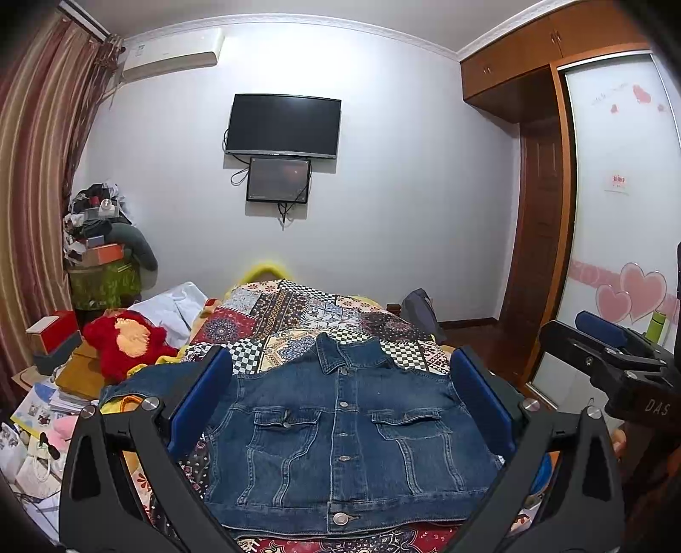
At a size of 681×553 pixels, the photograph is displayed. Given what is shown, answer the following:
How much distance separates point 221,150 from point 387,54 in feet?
4.950

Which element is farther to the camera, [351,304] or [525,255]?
[525,255]

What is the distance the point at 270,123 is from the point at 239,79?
18.99 inches

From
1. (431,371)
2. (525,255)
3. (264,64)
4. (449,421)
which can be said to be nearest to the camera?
(449,421)

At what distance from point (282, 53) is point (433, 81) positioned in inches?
48.68

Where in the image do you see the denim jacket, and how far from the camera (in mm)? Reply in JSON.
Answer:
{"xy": [341, 438], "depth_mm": 364}

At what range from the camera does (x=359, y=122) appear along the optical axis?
1647mm

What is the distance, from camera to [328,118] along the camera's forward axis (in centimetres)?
154.5

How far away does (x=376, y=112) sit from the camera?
5.403 feet

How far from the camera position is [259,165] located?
152.5cm

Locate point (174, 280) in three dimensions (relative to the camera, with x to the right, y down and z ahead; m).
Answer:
(-1.219, 0.049, 1.636)

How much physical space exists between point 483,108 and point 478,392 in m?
2.628

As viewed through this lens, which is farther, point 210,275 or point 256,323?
point 210,275

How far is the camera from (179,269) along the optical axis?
5.339ft

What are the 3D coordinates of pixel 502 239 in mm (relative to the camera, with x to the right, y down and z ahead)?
(1554, -328, 2156)

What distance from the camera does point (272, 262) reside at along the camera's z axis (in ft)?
5.818

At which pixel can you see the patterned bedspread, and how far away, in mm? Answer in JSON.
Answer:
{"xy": [307, 315], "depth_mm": 923}

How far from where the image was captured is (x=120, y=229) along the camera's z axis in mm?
1199

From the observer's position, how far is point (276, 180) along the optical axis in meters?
1.573
